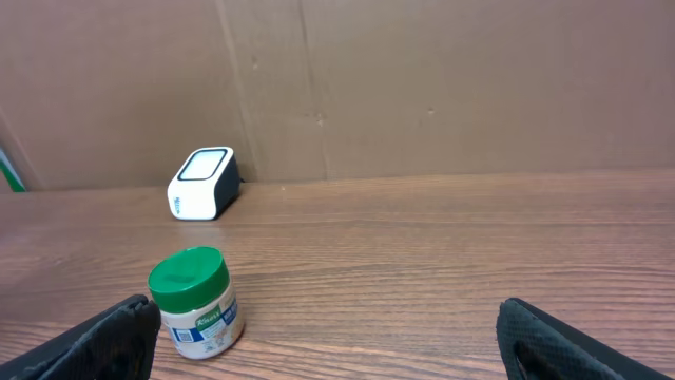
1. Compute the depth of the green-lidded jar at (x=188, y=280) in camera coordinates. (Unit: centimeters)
29.0 cm.
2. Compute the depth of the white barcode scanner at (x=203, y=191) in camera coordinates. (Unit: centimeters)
55.5 cm.
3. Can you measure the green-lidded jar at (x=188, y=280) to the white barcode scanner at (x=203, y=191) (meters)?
0.289 m.
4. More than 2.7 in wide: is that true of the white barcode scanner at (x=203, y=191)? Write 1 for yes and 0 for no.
1
